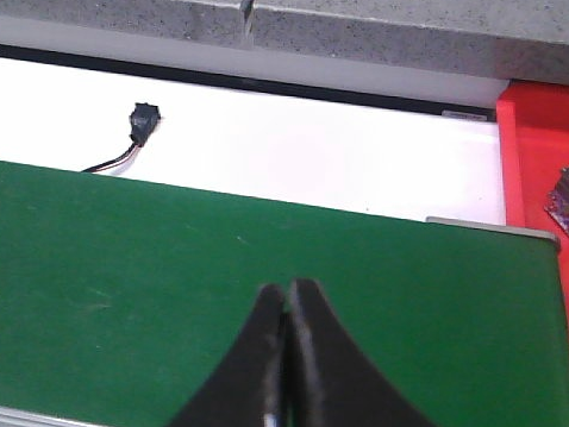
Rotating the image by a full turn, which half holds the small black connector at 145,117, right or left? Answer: left
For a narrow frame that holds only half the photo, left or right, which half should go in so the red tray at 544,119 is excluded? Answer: left
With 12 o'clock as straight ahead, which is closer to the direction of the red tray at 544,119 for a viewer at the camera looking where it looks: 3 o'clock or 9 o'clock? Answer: 3 o'clock
